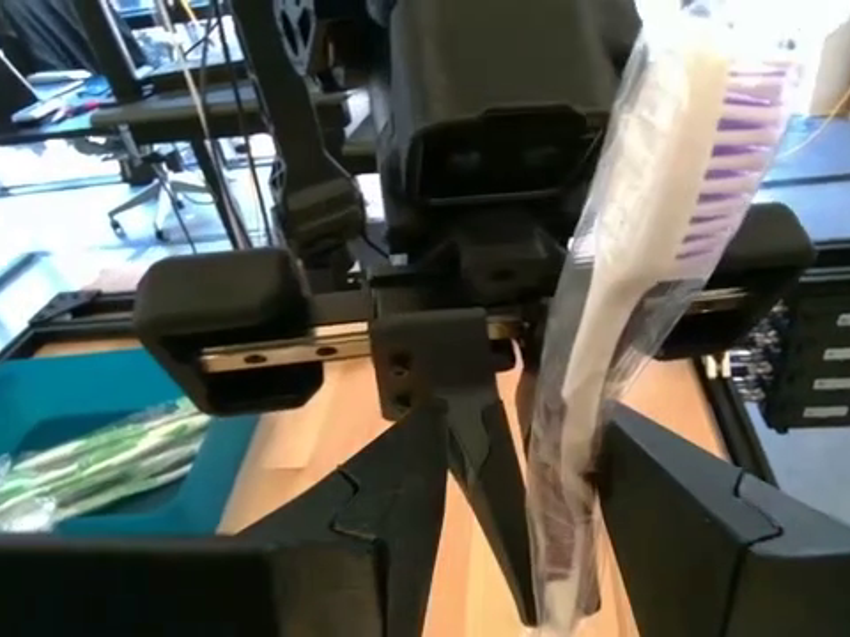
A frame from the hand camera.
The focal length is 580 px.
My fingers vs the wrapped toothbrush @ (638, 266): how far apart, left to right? Around 1.5 centimetres to the right.
